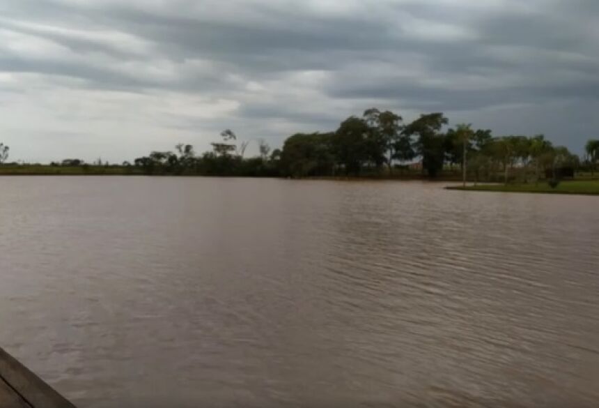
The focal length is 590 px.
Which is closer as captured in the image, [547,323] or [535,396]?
[535,396]

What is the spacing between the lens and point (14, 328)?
22.9ft

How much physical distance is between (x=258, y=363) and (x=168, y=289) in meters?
3.70

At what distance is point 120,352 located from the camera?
6133 millimetres

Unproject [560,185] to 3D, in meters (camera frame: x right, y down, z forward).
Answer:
(24.40, -1.76, 55.41)

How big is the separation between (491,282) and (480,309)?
218 cm

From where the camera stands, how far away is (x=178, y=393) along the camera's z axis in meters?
5.12

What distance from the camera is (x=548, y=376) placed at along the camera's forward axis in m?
5.70

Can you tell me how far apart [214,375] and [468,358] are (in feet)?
8.63

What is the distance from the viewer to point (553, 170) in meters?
69.9

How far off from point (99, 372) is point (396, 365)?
9.39ft

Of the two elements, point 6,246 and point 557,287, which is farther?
point 6,246

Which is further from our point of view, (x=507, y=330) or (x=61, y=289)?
(x=61, y=289)

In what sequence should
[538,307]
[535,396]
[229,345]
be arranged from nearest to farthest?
1. [535,396]
2. [229,345]
3. [538,307]

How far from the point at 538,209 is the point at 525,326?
80.9 feet

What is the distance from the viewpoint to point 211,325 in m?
7.22

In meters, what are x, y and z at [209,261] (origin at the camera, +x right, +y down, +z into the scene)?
(-1.82, 1.17, 12.02)

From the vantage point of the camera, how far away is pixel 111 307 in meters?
7.98

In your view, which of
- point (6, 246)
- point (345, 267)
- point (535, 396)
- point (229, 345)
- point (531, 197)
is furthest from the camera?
point (531, 197)

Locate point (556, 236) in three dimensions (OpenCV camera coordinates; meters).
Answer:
(7.75, 0.99, 17.84)

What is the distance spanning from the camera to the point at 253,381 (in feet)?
17.8

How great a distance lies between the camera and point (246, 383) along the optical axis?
212 inches

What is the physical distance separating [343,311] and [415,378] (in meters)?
2.49
